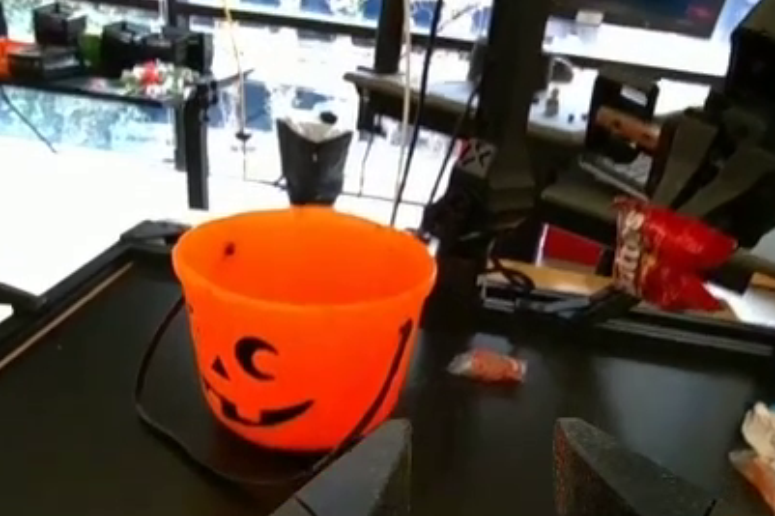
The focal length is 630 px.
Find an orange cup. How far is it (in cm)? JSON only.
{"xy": [302, 327], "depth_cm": 36.8}
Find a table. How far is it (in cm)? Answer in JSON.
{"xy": [505, 501], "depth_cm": 44.0}
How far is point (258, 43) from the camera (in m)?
3.320
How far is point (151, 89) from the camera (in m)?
1.776
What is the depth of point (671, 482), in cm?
7.8
